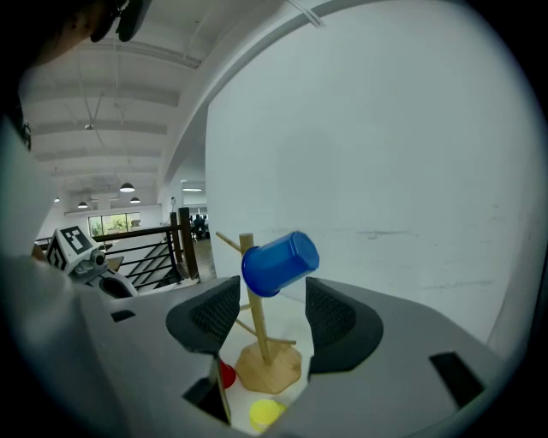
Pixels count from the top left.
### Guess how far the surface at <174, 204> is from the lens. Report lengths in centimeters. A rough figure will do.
167 centimeters

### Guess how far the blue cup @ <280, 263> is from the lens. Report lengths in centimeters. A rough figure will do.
13 centimeters

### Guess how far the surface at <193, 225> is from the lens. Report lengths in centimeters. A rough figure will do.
506 centimeters

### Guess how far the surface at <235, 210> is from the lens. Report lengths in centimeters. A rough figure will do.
68 centimeters

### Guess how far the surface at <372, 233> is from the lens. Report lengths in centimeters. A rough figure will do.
30 centimeters

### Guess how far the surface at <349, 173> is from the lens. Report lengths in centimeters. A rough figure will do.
32 centimeters

